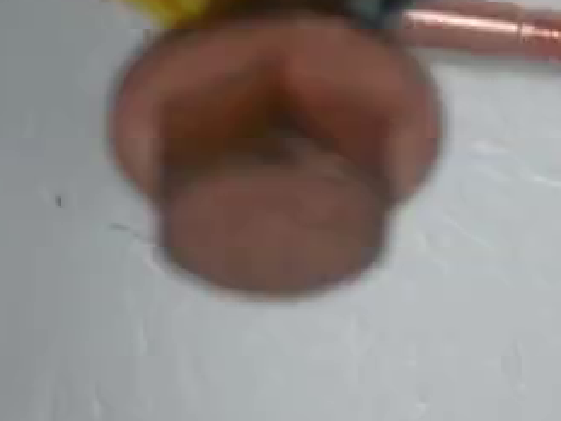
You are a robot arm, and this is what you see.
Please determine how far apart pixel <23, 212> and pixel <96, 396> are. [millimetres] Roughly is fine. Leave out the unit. 49
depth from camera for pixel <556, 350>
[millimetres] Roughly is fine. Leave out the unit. 198
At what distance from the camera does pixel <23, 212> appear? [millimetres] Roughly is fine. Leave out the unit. 180
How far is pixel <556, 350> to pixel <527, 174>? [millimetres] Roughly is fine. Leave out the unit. 47
